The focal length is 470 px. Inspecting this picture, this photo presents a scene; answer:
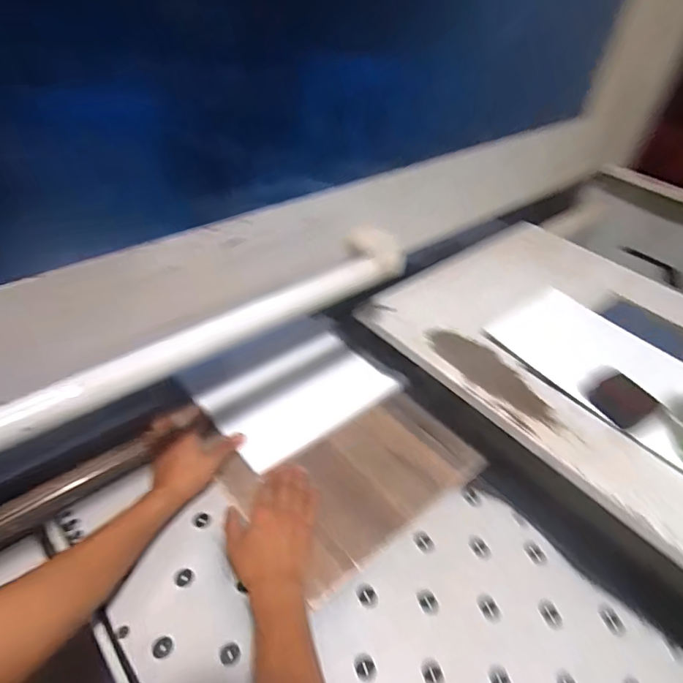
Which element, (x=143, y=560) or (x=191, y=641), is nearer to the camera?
(x=191, y=641)

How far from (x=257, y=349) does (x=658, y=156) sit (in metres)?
1.299

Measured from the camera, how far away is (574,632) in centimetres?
52.1

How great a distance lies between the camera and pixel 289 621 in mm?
444

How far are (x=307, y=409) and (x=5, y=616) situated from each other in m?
0.420

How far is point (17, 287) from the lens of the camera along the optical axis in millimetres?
400

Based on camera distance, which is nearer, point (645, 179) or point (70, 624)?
point (70, 624)

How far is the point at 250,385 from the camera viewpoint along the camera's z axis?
2.478 feet

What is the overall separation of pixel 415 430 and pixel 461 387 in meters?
0.117

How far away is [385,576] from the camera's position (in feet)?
1.820

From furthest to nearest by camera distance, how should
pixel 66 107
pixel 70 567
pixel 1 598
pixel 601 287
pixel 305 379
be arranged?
pixel 601 287, pixel 305 379, pixel 66 107, pixel 70 567, pixel 1 598

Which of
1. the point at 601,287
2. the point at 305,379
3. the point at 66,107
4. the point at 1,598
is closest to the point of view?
the point at 1,598

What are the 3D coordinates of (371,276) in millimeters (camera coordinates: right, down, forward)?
(38, -82, 585)

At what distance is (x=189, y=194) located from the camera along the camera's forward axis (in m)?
0.781

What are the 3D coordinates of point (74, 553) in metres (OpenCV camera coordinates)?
(-0.263, 0.209, 0.463)

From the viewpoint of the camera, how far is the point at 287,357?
803 mm

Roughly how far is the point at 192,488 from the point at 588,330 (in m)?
0.597

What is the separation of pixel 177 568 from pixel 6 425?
27.5 cm

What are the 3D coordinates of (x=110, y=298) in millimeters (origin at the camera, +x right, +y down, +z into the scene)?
(-230, -43, 469)

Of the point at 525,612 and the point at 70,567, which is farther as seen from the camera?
the point at 525,612

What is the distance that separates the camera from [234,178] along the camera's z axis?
77.7 centimetres

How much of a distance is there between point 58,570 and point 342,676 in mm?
299

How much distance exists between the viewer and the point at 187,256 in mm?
492
